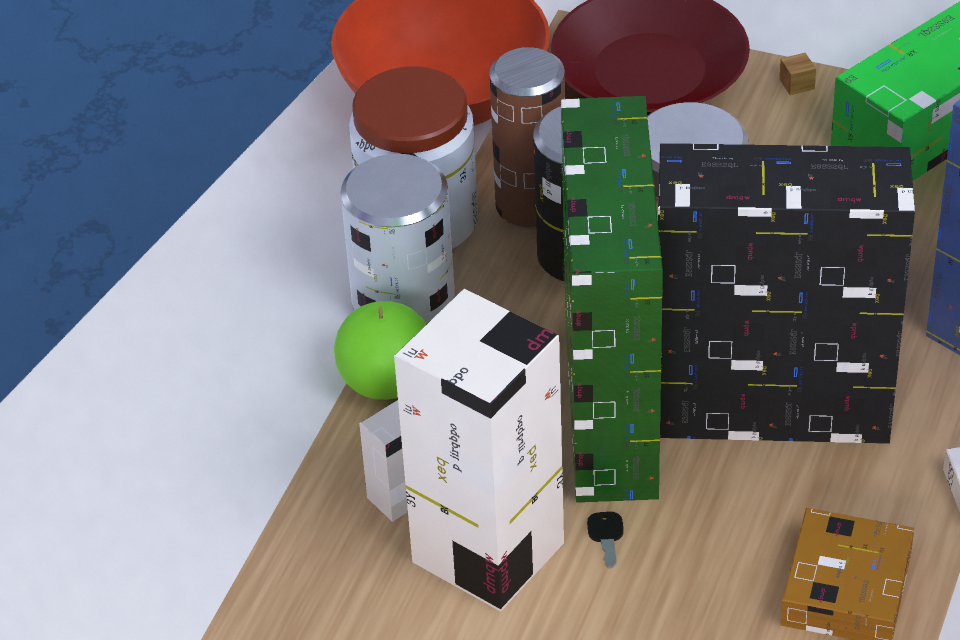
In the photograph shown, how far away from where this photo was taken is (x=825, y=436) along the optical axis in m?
1.74

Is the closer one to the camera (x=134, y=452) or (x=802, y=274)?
(x=802, y=274)

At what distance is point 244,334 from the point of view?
1841 millimetres

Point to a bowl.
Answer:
(436, 40)

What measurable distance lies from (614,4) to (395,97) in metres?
0.29

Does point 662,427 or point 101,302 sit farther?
point 101,302

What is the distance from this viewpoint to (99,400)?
180.1 centimetres

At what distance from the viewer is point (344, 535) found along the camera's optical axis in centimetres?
170.6

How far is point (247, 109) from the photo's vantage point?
10.552 feet

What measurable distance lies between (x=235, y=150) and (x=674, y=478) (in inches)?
60.14

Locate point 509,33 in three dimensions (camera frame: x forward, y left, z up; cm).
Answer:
(202.8, -2.3, 22.4)

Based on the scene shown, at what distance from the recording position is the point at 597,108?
1674 millimetres

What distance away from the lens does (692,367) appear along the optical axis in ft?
5.59

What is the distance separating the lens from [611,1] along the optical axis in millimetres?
2060

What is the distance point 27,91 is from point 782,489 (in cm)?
176.5

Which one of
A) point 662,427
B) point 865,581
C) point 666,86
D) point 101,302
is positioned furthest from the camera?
point 666,86

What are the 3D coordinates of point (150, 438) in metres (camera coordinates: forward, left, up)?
(1.774, 0.225, -0.081)

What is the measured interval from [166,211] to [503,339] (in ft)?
5.21
